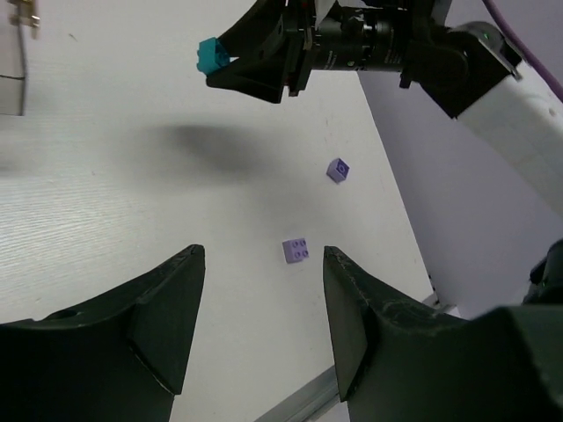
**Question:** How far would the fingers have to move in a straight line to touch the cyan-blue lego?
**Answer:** 26.5 cm

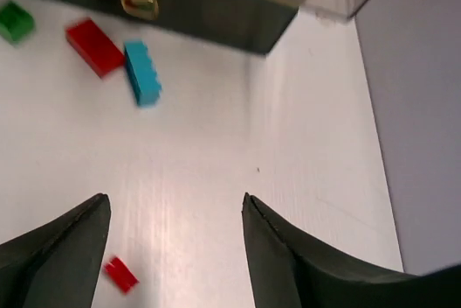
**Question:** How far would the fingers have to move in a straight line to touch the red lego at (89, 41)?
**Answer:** 26.5 cm

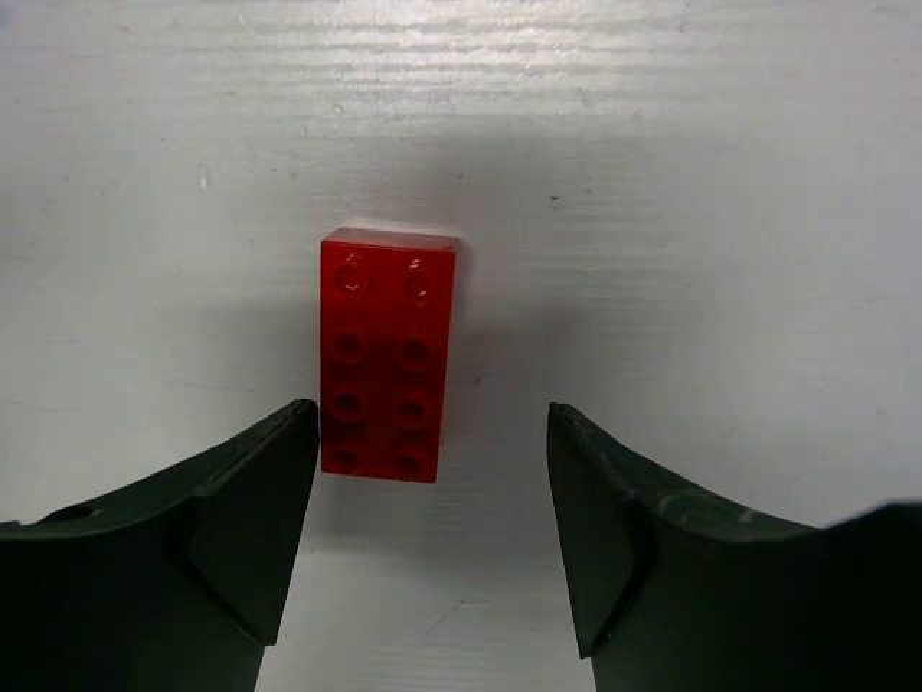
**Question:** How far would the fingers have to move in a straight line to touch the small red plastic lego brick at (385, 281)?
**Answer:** 3.8 cm

